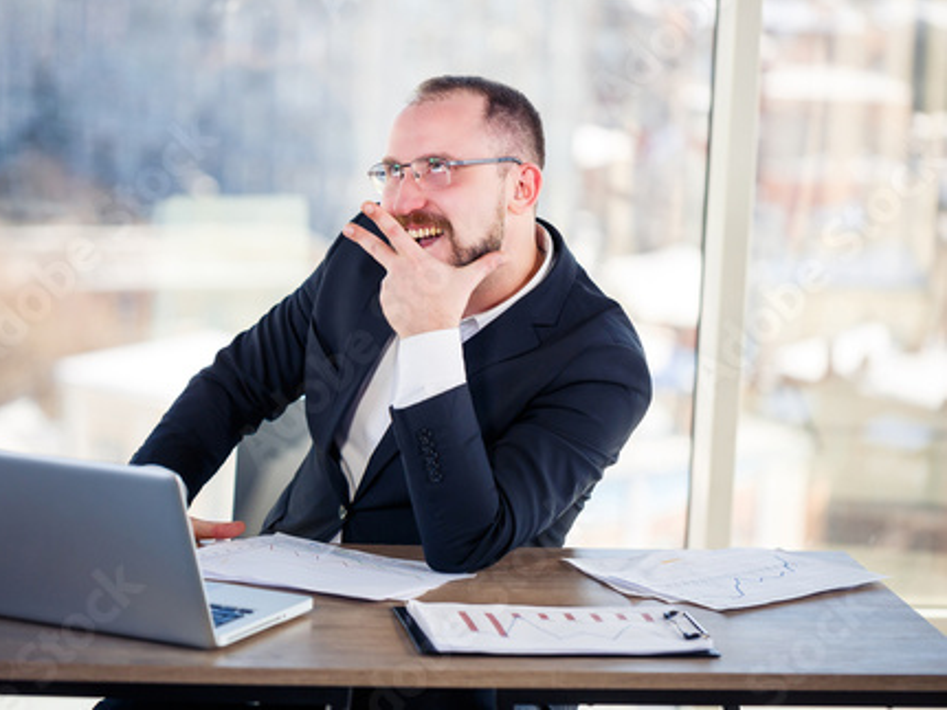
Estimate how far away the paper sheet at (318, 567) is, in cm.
346.6
